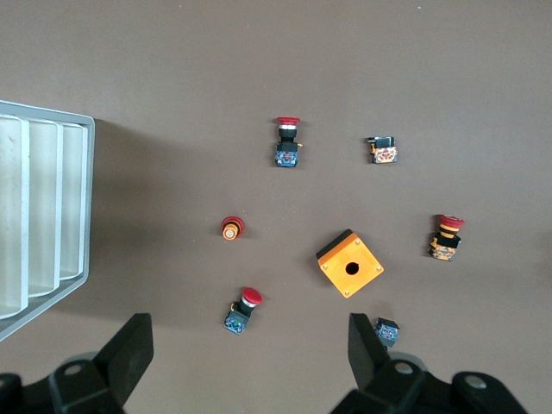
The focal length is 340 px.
The point at 342,109: more than 70 centimetres from the lens or not? -> no
How far away from the viewer does the point at 515,319 sit? -> 62.2 centimetres
Estimate depth: the point at 407,17. -> 52.3 centimetres
Need to know the nearer one: the point at 27,200 or the point at 88,346. -> the point at 27,200
Range to the point at 279,376? -> 63.6 centimetres
Compute the depth of the point at 531,163 in camera coordinates. -> 56.9 centimetres
